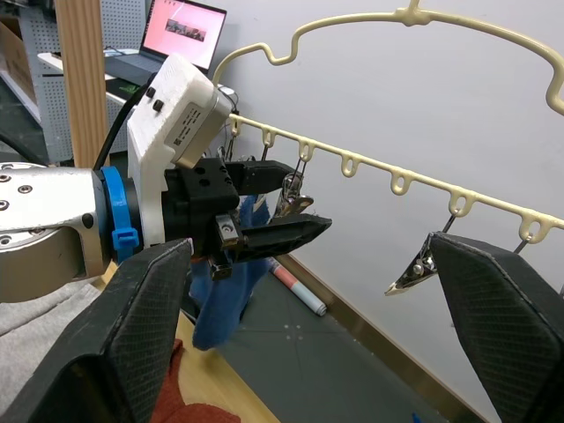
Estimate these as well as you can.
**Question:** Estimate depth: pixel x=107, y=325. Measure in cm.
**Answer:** Roughly 6 cm.

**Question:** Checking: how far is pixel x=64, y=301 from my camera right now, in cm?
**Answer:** Roughly 37 cm.

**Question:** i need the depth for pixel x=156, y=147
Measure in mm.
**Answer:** Roughly 170 mm.

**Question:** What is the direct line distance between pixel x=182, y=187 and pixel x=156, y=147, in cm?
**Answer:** Roughly 4 cm.

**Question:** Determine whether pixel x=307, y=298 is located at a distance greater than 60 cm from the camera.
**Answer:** Yes.

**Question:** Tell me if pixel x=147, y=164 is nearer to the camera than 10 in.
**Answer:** Yes.

